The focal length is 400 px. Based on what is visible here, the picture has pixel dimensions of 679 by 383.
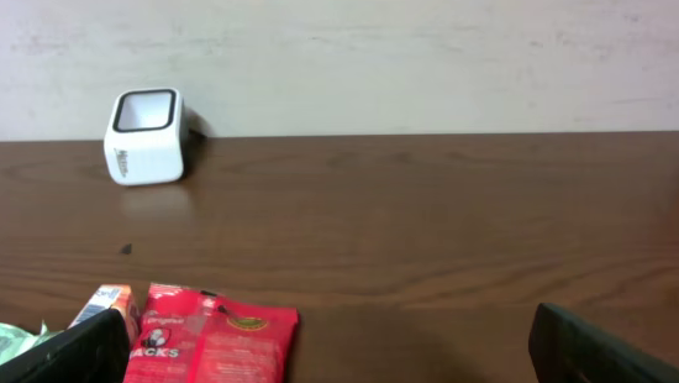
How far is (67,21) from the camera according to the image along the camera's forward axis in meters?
0.529

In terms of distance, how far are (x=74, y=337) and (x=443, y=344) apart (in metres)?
0.260

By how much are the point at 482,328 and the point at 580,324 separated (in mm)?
235

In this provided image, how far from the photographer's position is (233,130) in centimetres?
61.1

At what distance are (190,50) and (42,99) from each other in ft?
0.817

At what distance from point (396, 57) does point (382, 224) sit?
0.265 metres

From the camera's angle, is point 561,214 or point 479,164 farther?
point 479,164

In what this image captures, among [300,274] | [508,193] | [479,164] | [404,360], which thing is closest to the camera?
[404,360]

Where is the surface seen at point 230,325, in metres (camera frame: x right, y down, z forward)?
(-0.073, 0.089, 0.261)

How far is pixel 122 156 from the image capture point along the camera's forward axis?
46.3 cm

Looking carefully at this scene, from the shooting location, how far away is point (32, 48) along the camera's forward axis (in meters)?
0.546

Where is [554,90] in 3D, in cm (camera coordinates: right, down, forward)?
(30.8, -14.4, 58.7)

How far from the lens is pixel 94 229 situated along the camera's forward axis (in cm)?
40.7

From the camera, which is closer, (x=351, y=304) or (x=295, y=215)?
(x=351, y=304)

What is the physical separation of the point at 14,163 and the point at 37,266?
0.917ft

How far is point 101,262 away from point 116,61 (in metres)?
0.332

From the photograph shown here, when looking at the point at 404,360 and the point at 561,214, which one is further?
the point at 561,214

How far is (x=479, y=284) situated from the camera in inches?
13.31

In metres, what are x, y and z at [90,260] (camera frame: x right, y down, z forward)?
(-0.234, 0.064, 0.364)

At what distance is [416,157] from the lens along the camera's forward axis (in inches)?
21.52

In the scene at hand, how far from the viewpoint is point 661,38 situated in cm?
55.4

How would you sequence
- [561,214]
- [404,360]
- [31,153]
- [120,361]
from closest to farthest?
[120,361], [404,360], [561,214], [31,153]

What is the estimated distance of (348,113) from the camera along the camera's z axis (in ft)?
1.967
